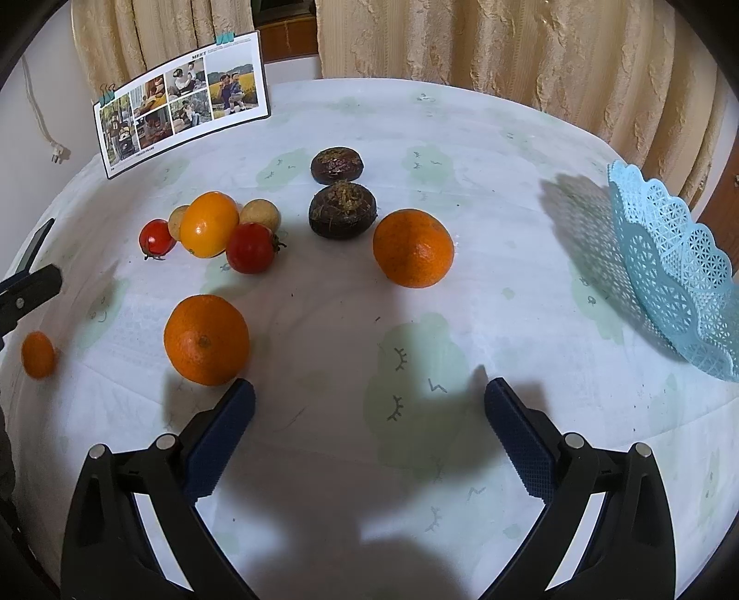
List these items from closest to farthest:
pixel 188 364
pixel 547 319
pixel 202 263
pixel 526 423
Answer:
1. pixel 526 423
2. pixel 188 364
3. pixel 547 319
4. pixel 202 263

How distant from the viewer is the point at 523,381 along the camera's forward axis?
11.5 centimetres

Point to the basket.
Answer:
(675, 277)

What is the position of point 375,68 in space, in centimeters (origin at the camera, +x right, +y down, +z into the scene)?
(2.1, -54.6, 49.2)

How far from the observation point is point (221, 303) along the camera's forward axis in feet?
0.356

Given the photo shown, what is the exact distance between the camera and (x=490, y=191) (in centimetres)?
19.8

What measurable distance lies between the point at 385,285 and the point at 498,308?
0.199 feet

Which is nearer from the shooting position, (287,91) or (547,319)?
(547,319)

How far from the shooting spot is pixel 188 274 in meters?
0.156

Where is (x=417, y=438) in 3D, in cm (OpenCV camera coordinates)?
(2.0, 5.5, 10.4)

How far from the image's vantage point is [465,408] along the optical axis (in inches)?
4.33

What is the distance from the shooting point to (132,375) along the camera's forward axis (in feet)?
0.383

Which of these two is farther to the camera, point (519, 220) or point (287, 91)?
point (287, 91)

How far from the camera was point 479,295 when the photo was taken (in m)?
0.142

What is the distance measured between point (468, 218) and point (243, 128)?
0.316 m

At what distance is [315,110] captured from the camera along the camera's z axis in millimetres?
313

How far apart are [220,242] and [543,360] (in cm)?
19.0

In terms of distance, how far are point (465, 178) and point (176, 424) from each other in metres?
0.257
